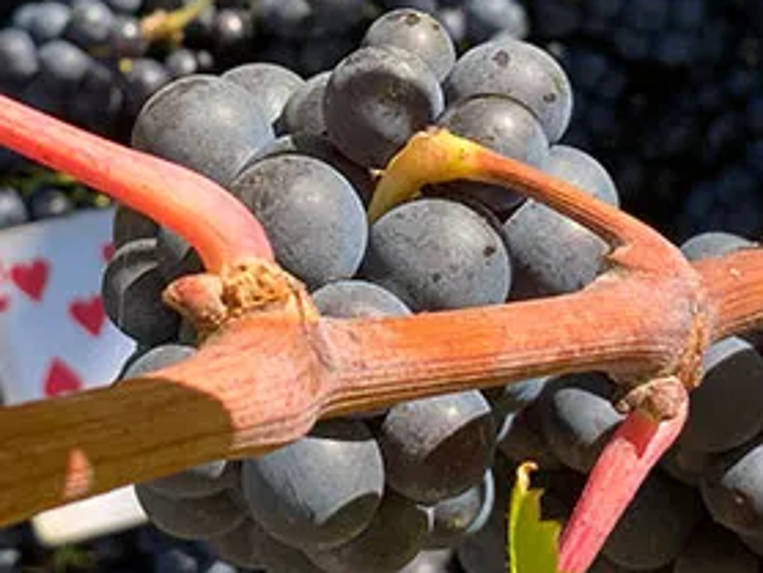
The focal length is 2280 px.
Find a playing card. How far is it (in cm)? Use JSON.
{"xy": [53, 338], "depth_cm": 61.7}
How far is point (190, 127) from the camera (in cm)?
37.9
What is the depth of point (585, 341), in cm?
32.2
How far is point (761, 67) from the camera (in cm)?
65.6
